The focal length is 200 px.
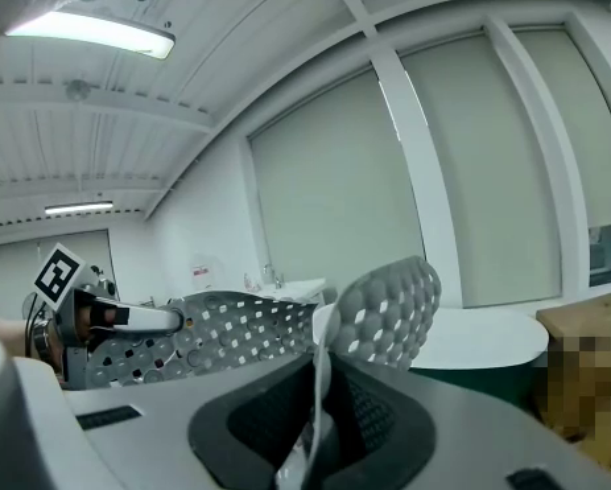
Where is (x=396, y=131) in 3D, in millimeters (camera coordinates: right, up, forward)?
(692, 897, 1354)

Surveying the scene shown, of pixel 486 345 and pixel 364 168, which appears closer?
pixel 486 345

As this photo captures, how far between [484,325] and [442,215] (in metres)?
0.714

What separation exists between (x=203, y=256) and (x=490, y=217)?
3092 mm

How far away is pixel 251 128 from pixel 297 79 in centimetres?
77.6

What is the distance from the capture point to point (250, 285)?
2.050m

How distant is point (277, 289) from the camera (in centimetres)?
183.4

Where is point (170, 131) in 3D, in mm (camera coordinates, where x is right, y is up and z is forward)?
(-1726, 1447, 2135)

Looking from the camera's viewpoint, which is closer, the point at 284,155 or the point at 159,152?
the point at 284,155

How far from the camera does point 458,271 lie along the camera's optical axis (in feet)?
3.519

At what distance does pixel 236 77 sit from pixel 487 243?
8.624 feet

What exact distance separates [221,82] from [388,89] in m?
1.597

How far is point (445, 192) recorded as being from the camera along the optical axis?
3.574 ft

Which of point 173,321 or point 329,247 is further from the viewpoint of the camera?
point 329,247

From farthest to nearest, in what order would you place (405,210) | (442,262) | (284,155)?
(284,155)
(405,210)
(442,262)

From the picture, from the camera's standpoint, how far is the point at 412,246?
1379 mm

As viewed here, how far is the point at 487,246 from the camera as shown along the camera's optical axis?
1083 mm

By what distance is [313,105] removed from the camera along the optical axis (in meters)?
1.741

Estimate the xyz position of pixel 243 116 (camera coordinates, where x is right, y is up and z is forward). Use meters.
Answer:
(-0.729, 1.471, 2.067)

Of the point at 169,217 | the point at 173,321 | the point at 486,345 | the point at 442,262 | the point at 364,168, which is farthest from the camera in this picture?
the point at 169,217

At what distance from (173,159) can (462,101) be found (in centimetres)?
363.0

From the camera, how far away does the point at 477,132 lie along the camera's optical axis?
103.1cm

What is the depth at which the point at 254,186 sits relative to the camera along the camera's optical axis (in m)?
2.218
